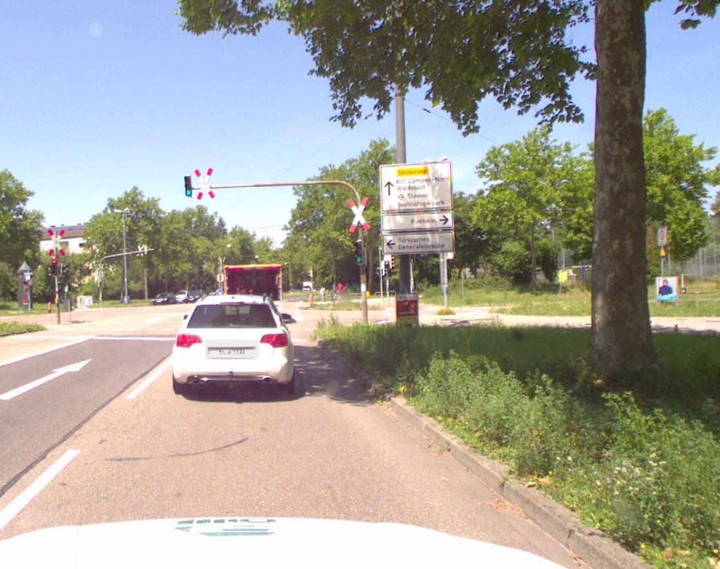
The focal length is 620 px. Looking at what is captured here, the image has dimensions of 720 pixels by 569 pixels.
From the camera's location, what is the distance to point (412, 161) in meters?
19.0

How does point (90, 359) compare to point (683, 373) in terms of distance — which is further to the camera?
point (90, 359)

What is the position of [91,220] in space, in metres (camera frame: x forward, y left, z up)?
(72.77, 33.86, 8.06)

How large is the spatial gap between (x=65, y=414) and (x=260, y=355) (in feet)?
8.40

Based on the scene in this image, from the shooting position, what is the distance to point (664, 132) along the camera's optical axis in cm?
5448

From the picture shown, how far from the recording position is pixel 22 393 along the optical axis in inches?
332

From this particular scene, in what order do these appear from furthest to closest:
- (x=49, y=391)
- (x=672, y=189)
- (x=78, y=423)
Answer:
(x=672, y=189) → (x=49, y=391) → (x=78, y=423)

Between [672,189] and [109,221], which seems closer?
[672,189]

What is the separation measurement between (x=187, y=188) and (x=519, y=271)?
4451 centimetres

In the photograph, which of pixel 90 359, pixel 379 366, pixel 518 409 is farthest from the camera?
pixel 90 359

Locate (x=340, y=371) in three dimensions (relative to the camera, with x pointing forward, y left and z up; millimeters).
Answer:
(11475, 460, -1554)

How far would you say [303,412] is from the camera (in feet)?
24.9

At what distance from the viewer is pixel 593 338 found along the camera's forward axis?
842cm

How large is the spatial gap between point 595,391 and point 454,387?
2.17m

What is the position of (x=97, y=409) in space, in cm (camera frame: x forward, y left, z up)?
(728, 331, -156)

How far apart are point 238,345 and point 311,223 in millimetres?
64698

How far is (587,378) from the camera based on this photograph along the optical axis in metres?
7.88

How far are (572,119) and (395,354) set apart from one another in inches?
178

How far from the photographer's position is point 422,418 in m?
6.97

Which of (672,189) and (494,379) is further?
(672,189)

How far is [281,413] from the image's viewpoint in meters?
7.57

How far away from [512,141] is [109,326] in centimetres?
4118

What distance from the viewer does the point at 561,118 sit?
10688 mm
